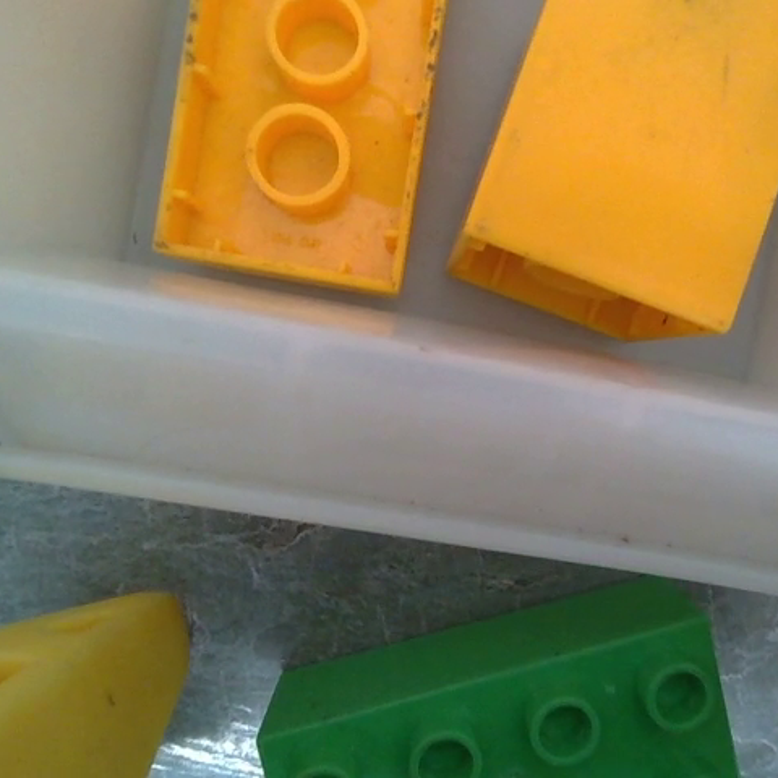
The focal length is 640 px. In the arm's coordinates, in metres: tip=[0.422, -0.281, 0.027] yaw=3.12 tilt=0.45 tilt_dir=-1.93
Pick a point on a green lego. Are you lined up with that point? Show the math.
Green lego: pixel (427, 713)
Where the gripper would land: (475, 626)
Gap right in the picture ≈ -0.008 m
Gap up in the picture ≈ -0.007 m
Picture right, in the arm's axes = (cos(yaw), sin(yaw)) = (cos(3.12), sin(3.12)) = (-1.000, 0.022)
Picture up, in the arm's axes = (-sin(yaw), cos(yaw)) = (-0.022, -1.000)
Move = gap right × picture right + gap up × picture up = -0.008 × (-1.000, 0.022) + (-0.007) × (-0.022, -1.000) = (0.008, 0.007) m
New position = tip + move = (0.422, -0.281) + (0.008, 0.007) = (0.430, -0.274) m
Length of the move = √(0.008² + 0.007²) = 0.011 m
Lined up (within 0.02 m)? 0.011 < 0.02, so yes
